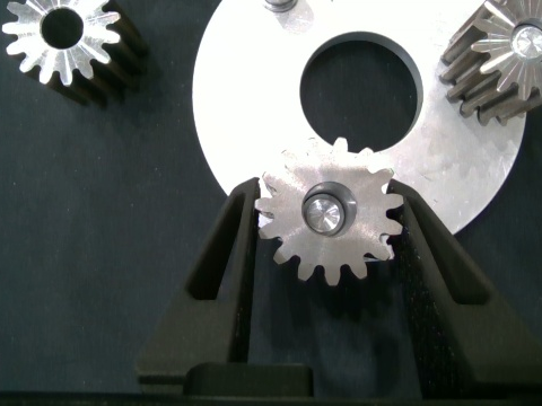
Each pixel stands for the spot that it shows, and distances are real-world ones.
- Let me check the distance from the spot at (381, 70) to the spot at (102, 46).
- 109 mm
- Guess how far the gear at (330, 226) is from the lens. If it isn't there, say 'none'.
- 108 mm
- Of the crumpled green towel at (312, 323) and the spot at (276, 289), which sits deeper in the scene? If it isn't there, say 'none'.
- none
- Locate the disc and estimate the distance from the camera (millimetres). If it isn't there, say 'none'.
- (246, 114), 148 mm
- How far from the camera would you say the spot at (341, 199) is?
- 107 mm
